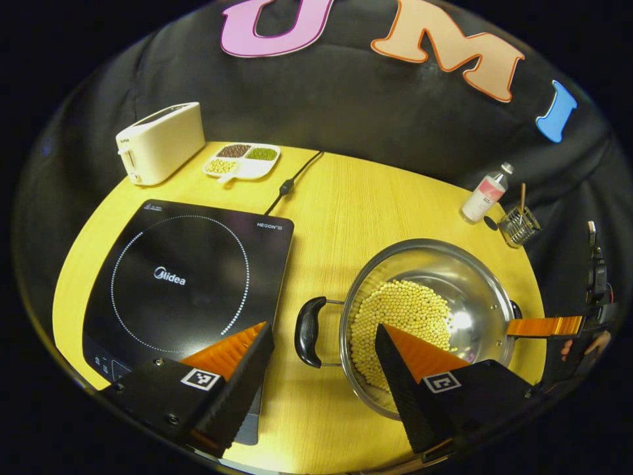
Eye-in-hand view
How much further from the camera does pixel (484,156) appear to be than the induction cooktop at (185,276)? 164 mm
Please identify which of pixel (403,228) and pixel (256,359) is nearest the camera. pixel (256,359)
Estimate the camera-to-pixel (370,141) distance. 443 mm
